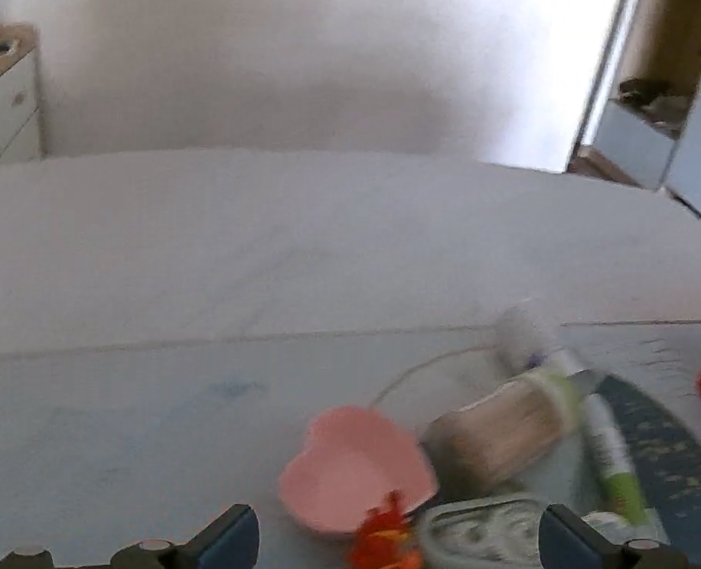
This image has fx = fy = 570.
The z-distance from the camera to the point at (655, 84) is 2732 mm.
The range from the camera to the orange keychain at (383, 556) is 209 mm.
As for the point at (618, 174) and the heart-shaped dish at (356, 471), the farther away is the point at (618, 174).
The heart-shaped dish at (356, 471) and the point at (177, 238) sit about 270 mm from each other.
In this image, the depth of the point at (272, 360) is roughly 351 mm.
